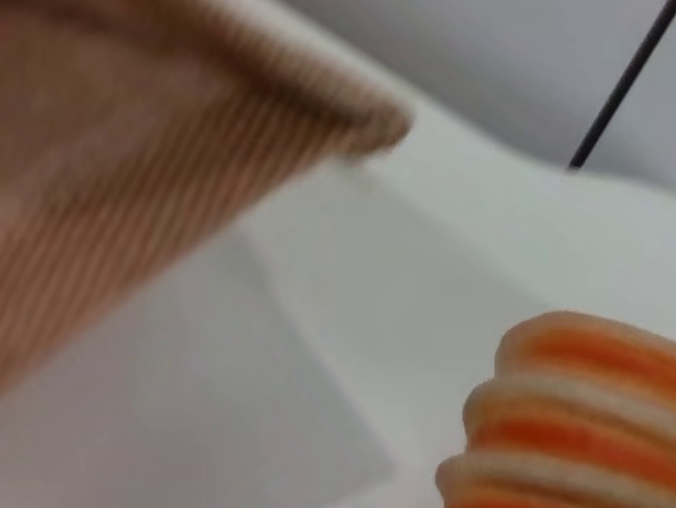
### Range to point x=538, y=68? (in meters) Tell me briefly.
Point x=538, y=68 lies at roughly 0.327 meters from the camera.

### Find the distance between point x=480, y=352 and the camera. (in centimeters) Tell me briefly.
From where the picture was taken, point x=480, y=352 is about 27.7 centimeters away.

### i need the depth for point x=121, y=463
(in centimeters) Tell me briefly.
The range from the camera to point x=121, y=463 is 23.7 centimeters.

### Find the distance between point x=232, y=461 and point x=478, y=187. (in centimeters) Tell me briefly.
The vector from point x=232, y=461 to point x=478, y=187 has a length of 12.1 centimeters.

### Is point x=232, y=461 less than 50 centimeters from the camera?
Yes.

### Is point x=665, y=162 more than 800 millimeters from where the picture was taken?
No.

